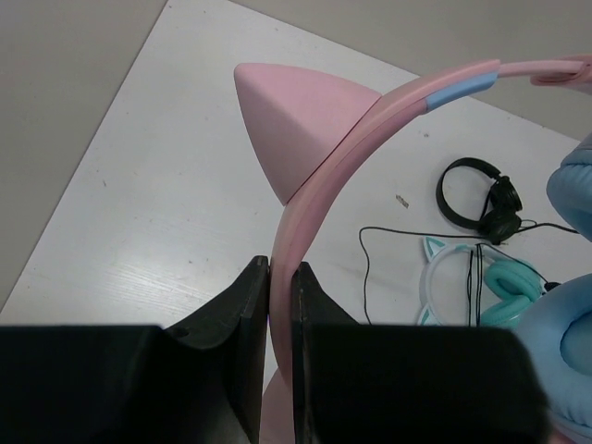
| lens-to-pixel (404,117) distance | 0.11 metres |
| nearer the camera, pixel (532,309) or pixel (274,72) | pixel (274,72) |
| pixel (500,13) range from camera | 0.61 metres |
| range to pixel (129,240) | 0.55 metres |
